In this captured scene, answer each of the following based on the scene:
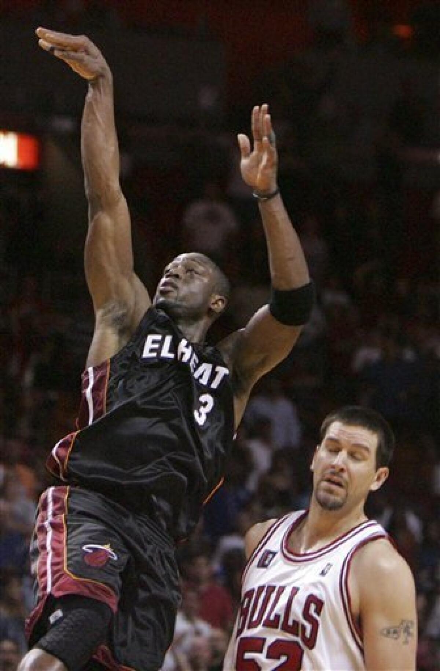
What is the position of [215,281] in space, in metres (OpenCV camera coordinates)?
(-0.02, -0.20, 11.09)

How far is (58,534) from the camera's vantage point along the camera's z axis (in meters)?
9.62

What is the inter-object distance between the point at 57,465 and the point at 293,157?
20871 mm

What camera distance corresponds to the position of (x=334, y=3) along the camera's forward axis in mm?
34312

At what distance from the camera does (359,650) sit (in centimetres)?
909

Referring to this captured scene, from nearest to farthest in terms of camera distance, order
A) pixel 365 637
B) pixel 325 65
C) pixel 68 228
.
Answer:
pixel 365 637, pixel 68 228, pixel 325 65

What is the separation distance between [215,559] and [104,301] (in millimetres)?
9546

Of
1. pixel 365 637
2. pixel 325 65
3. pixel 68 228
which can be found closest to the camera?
pixel 365 637

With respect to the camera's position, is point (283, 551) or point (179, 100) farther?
point (179, 100)

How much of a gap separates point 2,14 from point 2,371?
7695 millimetres

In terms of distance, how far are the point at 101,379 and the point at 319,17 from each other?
79.3 feet

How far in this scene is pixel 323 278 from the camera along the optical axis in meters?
28.4

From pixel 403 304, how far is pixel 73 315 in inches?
225

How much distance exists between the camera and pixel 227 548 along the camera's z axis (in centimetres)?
2008

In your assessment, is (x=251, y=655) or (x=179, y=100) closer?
(x=251, y=655)

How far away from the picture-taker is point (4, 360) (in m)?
22.7

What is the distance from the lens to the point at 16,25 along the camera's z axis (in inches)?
1145

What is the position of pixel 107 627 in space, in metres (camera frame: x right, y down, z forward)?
(-0.37, 0.95, 9.46)

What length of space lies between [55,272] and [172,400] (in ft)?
51.8

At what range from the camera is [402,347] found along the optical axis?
25.6 m

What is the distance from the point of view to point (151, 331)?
10.6 m

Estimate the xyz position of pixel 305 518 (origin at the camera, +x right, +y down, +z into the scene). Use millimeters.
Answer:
(291, 627, 9914)
